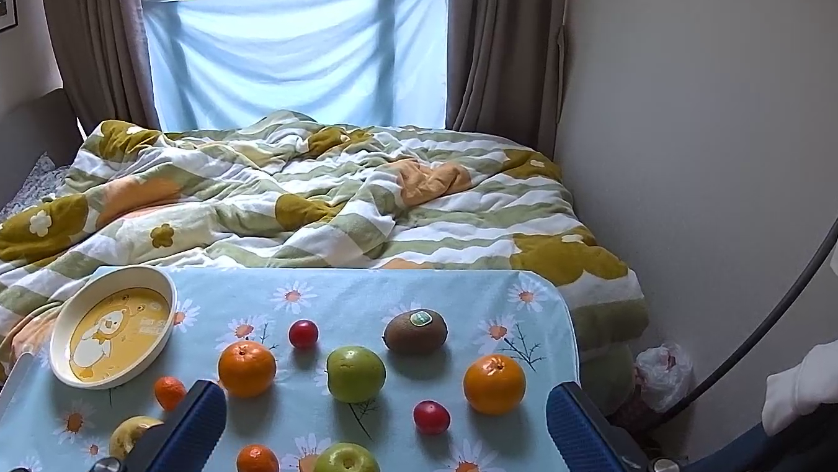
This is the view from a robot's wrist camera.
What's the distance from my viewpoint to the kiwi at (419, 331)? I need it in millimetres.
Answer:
I'd estimate 378 millimetres.
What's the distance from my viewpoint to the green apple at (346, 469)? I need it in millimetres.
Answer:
I'd estimate 260 millimetres.
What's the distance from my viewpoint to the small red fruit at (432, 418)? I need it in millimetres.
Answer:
I'd estimate 317 millimetres.
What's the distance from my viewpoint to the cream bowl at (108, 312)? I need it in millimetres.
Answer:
I'd estimate 421 millimetres.
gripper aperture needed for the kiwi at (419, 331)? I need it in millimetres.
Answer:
Just about 46 millimetres.
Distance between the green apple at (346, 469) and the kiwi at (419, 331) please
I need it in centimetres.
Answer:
That's roughly 16.1 centimetres.
